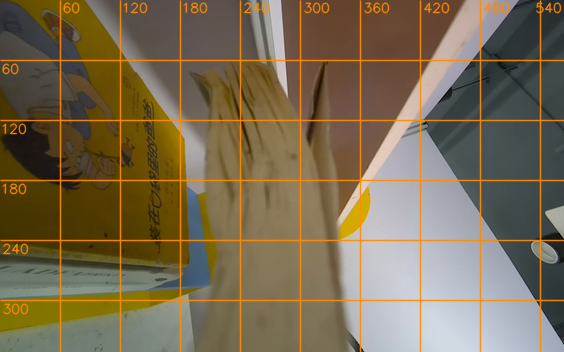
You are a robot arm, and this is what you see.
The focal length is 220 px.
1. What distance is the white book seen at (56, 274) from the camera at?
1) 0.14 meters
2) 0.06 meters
1
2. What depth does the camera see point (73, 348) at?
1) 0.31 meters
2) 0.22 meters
1
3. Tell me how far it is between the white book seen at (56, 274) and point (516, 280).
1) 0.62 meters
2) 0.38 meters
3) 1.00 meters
3
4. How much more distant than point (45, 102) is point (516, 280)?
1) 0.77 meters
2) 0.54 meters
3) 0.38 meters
2
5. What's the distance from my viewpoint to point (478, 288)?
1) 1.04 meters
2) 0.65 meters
2
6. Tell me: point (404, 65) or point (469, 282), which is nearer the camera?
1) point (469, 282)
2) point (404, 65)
2
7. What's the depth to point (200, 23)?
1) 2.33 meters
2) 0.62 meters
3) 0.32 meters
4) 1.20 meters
3
